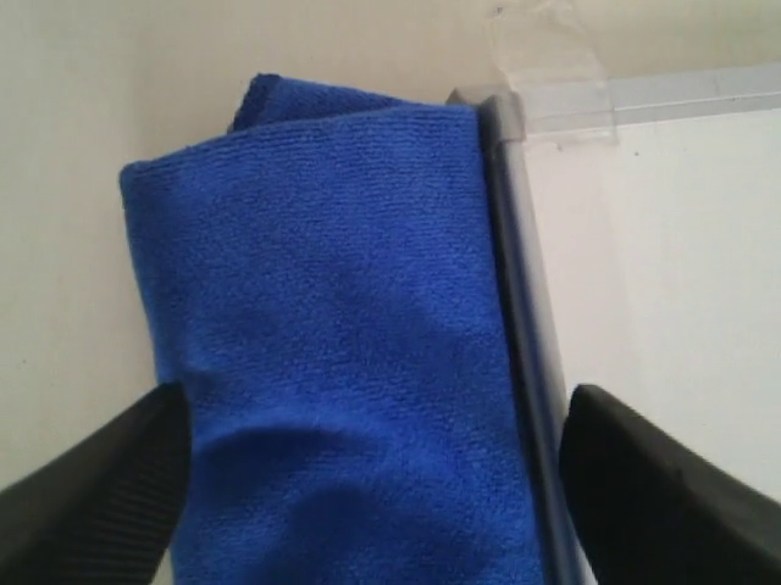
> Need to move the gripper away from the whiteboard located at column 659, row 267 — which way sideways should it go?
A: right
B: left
B
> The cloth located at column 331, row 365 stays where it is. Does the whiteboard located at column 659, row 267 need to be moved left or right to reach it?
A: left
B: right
A
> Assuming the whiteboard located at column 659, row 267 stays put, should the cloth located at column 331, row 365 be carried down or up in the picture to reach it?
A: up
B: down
A
